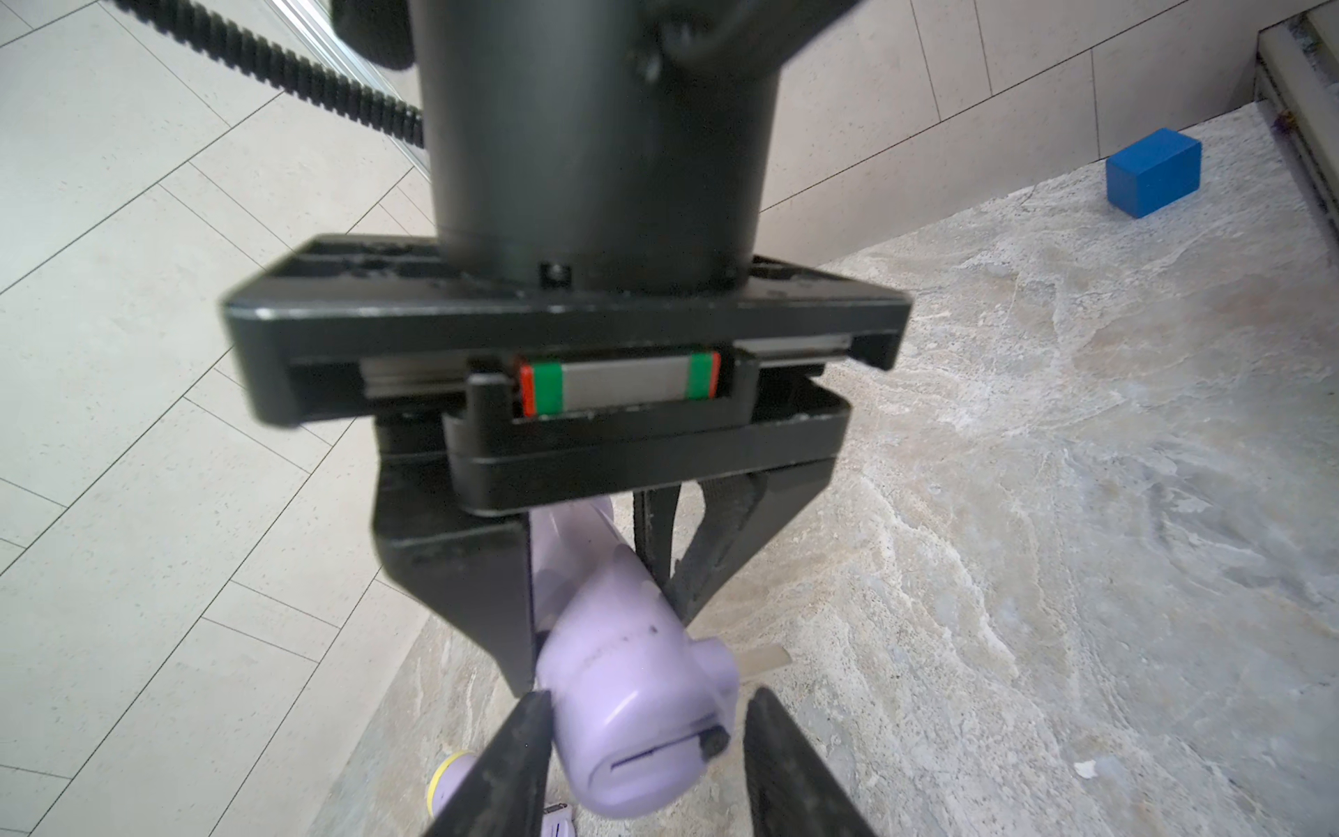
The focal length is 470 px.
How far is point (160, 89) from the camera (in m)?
0.464
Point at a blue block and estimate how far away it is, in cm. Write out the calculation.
Position in the image: (1155, 169)
Endpoints: (1139, 141), (1170, 203)
Size in pixels = √((1170 − 1139)² + (203 − 141)²) = 69 px
Physical size ≈ 4.0 cm
Depth = focal length × physical size / size in pixels = 470 × 4.0 / 69 = 27.2 cm
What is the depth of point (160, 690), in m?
0.435
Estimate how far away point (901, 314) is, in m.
0.086
